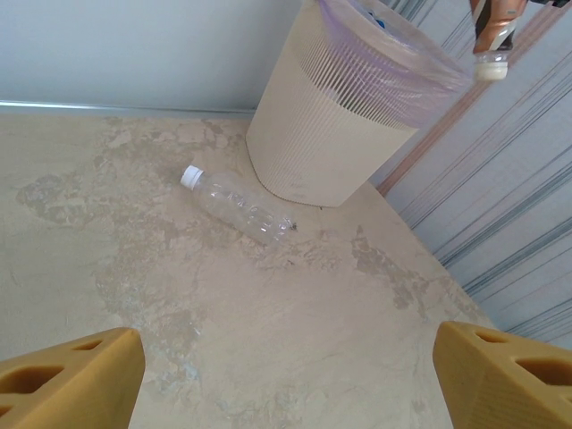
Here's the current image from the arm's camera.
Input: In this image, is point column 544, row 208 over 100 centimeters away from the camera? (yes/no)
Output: No.
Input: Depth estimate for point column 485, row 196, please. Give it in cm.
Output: About 71.1 centimeters.
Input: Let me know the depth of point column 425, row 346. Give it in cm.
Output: 54.0 centimeters, roughly.
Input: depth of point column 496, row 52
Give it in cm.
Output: 36.8 centimeters.
